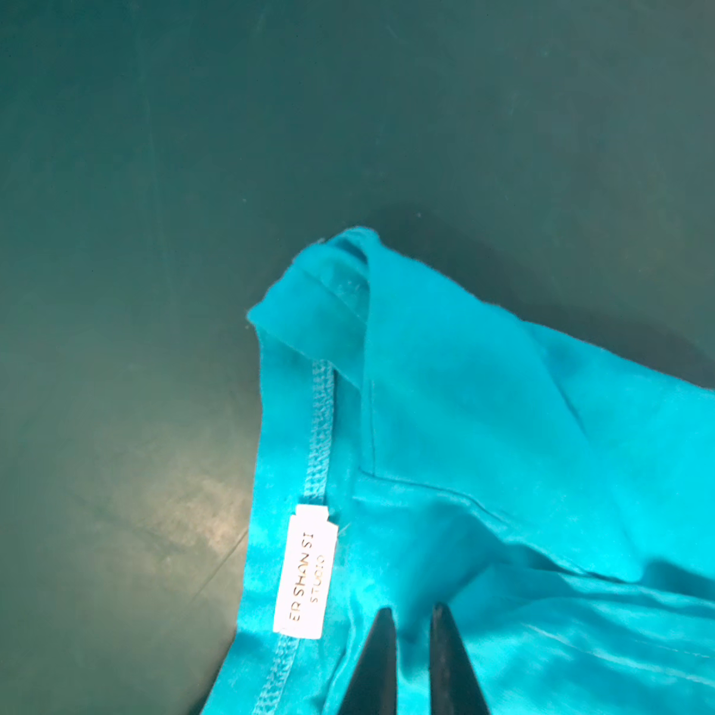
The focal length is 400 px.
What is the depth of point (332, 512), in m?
0.13
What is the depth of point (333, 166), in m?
0.12
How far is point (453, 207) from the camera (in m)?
0.12
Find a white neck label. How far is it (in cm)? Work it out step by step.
Position in the image: (307, 573)
Edges: (295, 639), (317, 505)
Apparent size = √((317 − 295)² + (639 − 505)²) = 136 px
True size ≈ 4.6 cm
Depth = focal length × true size ÷ apparent size = 400 × 4.6 ÷ 136 = 13.5 cm
